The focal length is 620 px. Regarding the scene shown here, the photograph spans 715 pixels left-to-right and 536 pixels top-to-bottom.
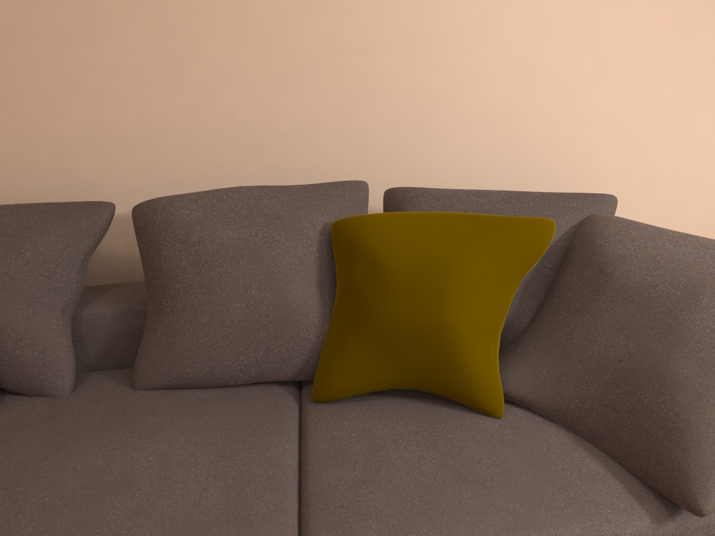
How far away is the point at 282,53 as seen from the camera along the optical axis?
228cm

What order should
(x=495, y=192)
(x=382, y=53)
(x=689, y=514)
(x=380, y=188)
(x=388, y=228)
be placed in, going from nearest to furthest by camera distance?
(x=689, y=514) → (x=388, y=228) → (x=495, y=192) → (x=382, y=53) → (x=380, y=188)

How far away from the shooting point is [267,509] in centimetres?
136

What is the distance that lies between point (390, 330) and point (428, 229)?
1.02ft

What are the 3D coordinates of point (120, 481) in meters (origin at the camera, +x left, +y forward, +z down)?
(0.55, 1.44, 0.50)

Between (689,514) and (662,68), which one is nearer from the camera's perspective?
(689,514)

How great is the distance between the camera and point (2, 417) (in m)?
1.81

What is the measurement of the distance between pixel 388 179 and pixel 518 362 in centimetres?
105

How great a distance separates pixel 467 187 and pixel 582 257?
0.88 m

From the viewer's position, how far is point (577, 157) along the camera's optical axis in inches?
98.5

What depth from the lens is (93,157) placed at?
2.34 meters

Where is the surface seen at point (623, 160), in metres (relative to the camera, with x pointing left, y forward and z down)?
(-1.08, 2.52, -0.44)

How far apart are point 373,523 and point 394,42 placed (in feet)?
5.60

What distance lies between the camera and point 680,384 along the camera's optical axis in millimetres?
1335

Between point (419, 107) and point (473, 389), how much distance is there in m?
1.23

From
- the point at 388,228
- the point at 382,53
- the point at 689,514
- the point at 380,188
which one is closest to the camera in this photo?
the point at 689,514

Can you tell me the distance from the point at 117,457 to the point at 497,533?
923mm

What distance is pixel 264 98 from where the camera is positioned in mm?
2327

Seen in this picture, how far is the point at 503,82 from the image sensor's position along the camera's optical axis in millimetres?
2383

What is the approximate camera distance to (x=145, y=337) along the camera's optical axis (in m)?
1.93

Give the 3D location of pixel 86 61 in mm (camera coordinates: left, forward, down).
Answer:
(977, 2236, -745)

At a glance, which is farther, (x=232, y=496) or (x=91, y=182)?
(x=91, y=182)

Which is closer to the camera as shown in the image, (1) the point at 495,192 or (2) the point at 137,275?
(1) the point at 495,192
